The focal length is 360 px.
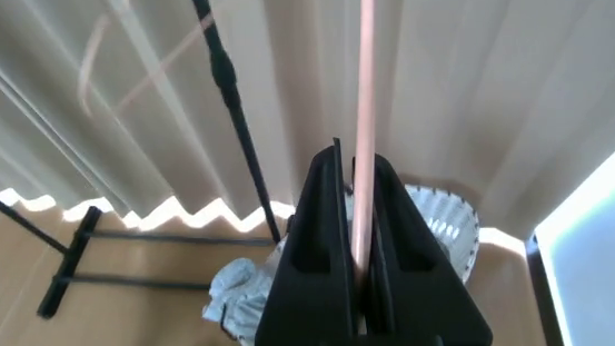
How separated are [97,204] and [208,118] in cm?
63.4

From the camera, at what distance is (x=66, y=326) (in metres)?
1.109

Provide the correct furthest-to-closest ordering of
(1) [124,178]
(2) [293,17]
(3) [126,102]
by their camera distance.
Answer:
(1) [124,178] → (3) [126,102] → (2) [293,17]

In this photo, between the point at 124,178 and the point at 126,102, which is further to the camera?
the point at 124,178

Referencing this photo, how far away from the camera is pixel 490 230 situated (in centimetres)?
118.6

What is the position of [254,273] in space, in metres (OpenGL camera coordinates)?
(-0.094, -0.177, -0.643)

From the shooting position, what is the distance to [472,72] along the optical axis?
75.8 centimetres

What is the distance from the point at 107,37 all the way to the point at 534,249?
127.5cm

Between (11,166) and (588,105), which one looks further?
(11,166)

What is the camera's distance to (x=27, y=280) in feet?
3.905

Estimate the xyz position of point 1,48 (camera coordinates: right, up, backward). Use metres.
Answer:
(-0.640, 0.261, -0.777)

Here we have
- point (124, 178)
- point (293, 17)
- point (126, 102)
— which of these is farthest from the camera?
point (124, 178)

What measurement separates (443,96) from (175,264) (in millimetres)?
954

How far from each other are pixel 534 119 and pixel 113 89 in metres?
0.976

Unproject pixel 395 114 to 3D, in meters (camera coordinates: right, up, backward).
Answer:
(0.216, 0.145, -0.880)

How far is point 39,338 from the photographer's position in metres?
1.098

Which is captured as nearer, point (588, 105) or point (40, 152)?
point (588, 105)

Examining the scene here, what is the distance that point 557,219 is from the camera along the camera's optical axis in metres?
0.959

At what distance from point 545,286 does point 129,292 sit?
1.264m

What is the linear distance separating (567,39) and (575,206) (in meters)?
0.452

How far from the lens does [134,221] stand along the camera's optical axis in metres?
1.279

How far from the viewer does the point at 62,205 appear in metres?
1.305

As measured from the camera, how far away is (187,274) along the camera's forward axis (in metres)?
1.167
